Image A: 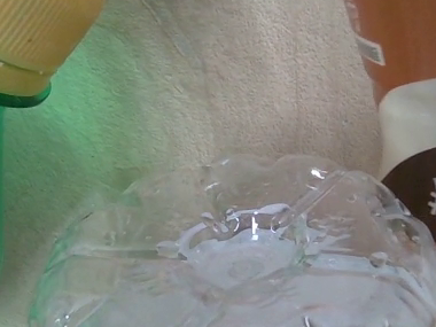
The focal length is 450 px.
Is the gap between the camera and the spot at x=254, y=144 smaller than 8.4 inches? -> yes
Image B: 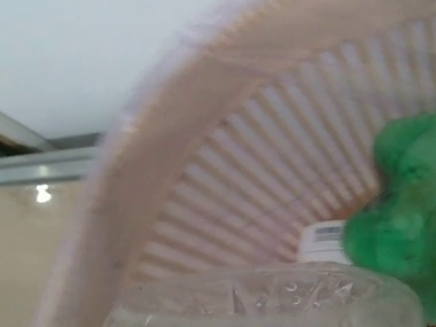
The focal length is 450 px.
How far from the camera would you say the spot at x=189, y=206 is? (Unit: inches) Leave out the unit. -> 5
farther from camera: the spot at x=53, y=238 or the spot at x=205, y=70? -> spot at x=53, y=238
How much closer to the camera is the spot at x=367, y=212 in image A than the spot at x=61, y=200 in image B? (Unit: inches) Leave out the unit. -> 20
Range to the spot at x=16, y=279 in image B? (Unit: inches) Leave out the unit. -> 22
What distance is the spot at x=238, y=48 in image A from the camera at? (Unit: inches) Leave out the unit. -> 4
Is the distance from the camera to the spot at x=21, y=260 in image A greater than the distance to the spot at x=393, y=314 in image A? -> yes
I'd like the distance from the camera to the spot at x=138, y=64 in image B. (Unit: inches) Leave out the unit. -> 20
